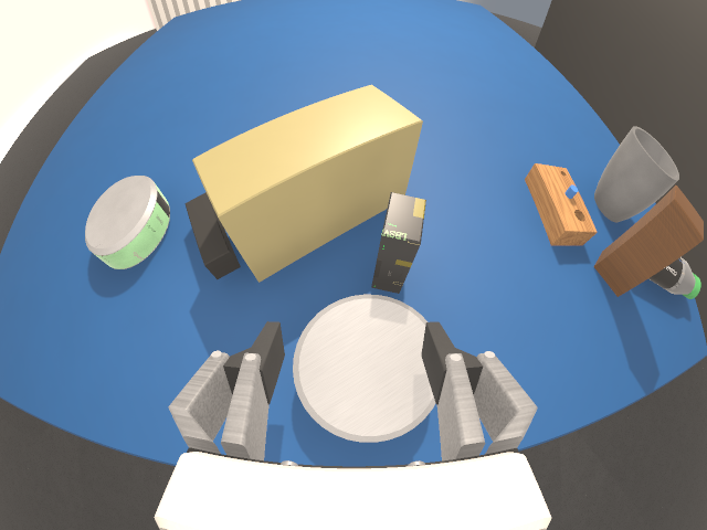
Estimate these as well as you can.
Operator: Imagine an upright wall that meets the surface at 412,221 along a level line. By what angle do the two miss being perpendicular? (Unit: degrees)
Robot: 0
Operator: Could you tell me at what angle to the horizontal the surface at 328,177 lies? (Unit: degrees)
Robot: 90
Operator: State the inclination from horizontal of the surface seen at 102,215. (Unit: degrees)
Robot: 0
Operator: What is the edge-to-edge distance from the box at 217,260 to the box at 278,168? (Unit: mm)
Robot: 5
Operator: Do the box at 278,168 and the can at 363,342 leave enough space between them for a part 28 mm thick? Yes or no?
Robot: yes
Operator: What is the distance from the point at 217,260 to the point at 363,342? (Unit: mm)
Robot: 115
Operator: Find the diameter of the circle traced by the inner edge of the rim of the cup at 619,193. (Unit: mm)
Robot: 65
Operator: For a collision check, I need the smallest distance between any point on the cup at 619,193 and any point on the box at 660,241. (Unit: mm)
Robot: 44
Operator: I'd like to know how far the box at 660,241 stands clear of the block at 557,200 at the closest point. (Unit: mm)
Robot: 22
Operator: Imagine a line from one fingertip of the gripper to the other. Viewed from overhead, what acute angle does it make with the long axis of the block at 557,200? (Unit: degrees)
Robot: 88
